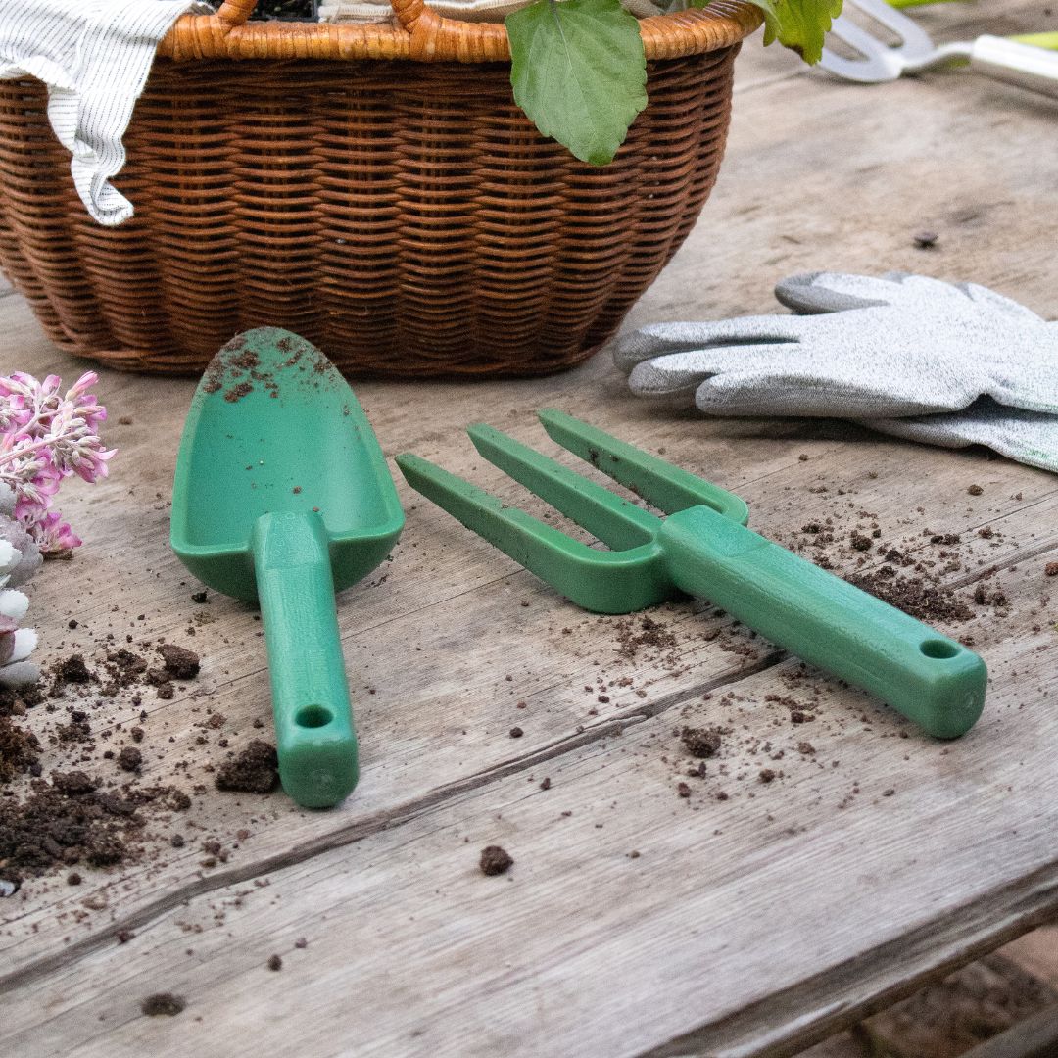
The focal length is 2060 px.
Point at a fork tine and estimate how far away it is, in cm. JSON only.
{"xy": [547, 546], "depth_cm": 77.5}
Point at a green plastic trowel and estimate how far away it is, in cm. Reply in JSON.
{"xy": [289, 530], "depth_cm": 75.0}
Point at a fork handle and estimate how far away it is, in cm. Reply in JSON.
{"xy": [828, 621], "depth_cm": 70.5}
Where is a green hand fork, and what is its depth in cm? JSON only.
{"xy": [701, 566], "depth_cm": 74.7}
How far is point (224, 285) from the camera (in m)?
0.931
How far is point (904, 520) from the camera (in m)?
0.850
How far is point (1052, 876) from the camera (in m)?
0.662
